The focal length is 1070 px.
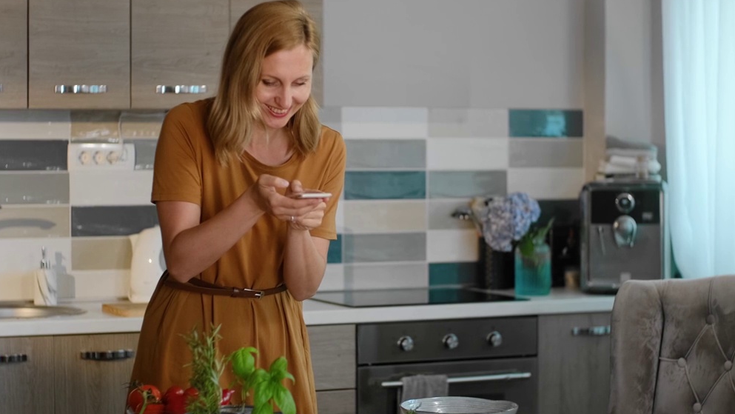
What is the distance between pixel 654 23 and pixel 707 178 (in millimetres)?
740

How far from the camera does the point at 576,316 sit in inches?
145

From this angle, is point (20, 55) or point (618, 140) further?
point (618, 140)

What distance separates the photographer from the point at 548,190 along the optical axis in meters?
4.28

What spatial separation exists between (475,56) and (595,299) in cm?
107

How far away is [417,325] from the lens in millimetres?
3461

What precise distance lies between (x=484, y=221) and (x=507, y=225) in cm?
11

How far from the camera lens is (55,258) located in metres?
3.67

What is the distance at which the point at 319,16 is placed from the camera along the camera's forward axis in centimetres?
365

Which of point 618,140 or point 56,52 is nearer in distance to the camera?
point 56,52

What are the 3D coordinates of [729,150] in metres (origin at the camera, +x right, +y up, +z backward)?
(1.23, 0.19, -3.67)

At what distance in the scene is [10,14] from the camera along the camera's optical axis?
3.31 meters

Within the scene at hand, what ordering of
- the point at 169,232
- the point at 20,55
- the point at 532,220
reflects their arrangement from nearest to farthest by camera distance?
1. the point at 169,232
2. the point at 20,55
3. the point at 532,220

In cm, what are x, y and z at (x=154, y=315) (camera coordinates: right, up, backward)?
(-45, -23, -224)

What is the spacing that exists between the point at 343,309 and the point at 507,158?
1176 millimetres

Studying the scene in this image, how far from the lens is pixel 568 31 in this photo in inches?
169

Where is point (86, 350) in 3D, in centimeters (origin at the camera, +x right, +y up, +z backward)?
(-83, -42, -313)

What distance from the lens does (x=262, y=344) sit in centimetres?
223

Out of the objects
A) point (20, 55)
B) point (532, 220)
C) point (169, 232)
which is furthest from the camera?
point (532, 220)

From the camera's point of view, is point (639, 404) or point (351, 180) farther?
point (351, 180)

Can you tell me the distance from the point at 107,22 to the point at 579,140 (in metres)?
1.95

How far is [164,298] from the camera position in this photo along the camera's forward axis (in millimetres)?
2238

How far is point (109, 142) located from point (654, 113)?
2.09m
